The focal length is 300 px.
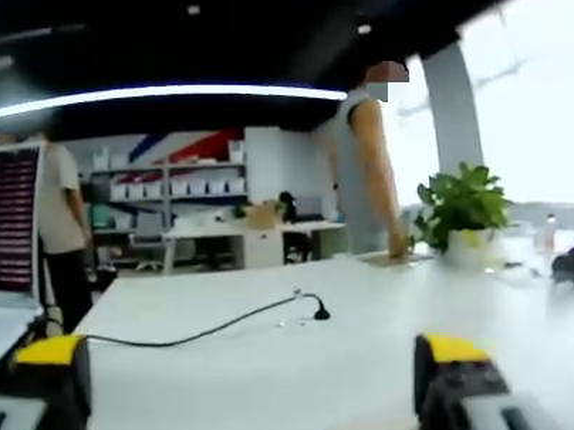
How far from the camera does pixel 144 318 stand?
60.5 centimetres

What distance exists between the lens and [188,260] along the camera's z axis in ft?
12.906

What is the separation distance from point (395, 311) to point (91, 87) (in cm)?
416.2

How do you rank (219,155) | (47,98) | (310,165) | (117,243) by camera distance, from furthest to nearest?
(310,165) → (219,155) → (117,243) → (47,98)

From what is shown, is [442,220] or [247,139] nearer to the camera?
[442,220]

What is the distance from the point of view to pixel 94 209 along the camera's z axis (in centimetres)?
319.6

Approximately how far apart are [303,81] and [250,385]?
169.56 inches

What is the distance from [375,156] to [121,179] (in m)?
4.522

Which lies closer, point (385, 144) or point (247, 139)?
point (385, 144)

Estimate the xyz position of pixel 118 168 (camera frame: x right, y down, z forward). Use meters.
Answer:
(-2.809, -0.791, 4.375)

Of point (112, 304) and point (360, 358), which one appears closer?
point (360, 358)

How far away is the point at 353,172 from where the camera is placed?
1395 millimetres

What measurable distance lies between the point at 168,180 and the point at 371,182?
13.827 feet

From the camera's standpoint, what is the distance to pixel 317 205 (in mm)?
3707

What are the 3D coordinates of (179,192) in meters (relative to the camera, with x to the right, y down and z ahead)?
(-1.791, -0.382, 4.747)

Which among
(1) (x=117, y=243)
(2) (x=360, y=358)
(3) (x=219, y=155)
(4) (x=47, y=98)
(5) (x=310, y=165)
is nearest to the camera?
(2) (x=360, y=358)

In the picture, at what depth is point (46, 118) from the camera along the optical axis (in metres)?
3.603

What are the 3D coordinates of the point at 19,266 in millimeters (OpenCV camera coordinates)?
(-359, 73, 276)

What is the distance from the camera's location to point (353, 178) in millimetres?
1402

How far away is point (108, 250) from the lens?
4093 millimetres

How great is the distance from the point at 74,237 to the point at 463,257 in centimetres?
191.7

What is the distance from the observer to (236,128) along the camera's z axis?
5344mm

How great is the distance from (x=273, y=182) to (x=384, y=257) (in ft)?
13.896
